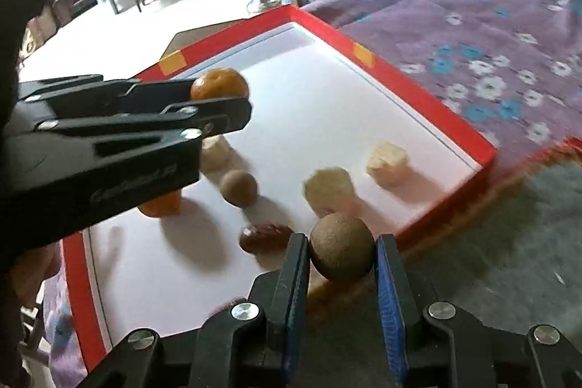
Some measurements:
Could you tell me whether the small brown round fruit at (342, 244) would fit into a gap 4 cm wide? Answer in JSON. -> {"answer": true}
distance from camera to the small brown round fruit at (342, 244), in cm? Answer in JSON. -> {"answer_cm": 11.2}
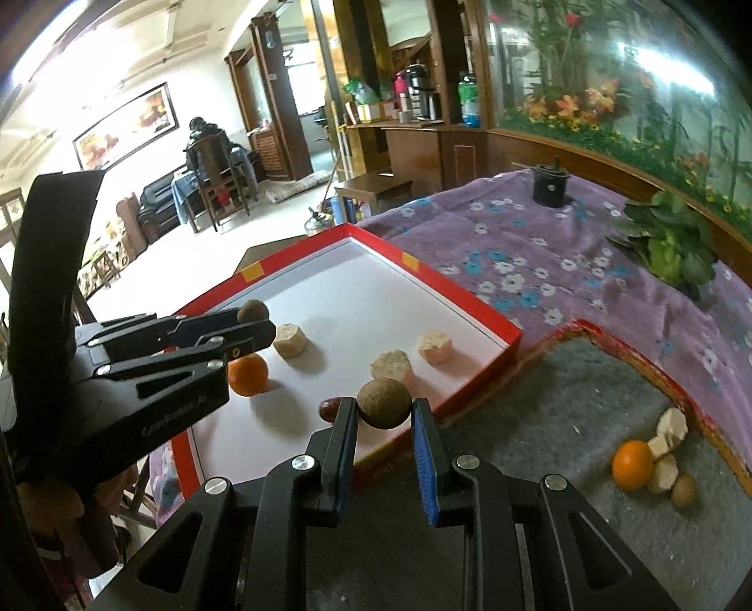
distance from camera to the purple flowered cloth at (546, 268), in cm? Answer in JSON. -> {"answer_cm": 28.0}
